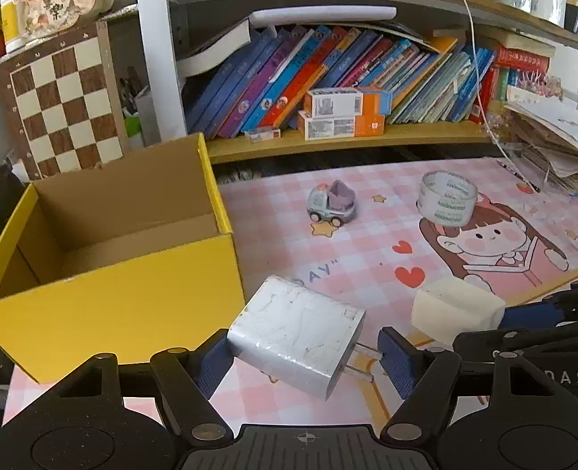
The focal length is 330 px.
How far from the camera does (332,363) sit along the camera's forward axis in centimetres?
12.1

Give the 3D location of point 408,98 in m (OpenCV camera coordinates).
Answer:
(0.233, -0.274, 0.595)

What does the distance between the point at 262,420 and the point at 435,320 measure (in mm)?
152

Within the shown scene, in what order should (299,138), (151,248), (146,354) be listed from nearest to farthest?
(146,354) → (151,248) → (299,138)

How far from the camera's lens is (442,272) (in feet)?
1.146

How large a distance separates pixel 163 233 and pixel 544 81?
90.2 centimetres

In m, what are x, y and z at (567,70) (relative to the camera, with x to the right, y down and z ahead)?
(0.748, -0.469, 0.588)

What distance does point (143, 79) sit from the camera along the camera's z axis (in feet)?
2.012

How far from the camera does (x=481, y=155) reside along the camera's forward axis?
0.694m

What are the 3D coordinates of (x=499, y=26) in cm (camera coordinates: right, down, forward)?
(46.9, -49.0, 53.8)

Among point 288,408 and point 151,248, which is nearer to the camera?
point 288,408

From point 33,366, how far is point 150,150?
27.6cm

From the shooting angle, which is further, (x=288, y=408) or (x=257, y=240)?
(x=257, y=240)

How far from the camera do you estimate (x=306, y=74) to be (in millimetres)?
534

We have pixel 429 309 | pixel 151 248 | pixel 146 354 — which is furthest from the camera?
pixel 151 248

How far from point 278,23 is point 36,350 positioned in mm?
502

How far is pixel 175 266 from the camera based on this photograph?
0.742 feet

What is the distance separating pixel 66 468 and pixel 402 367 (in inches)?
4.14

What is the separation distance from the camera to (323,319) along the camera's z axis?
0.137 meters

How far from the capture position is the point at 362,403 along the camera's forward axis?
0.783 feet

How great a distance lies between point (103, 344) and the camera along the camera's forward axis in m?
0.245

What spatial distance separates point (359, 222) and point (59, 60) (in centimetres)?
42.9

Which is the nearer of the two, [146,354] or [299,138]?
[146,354]
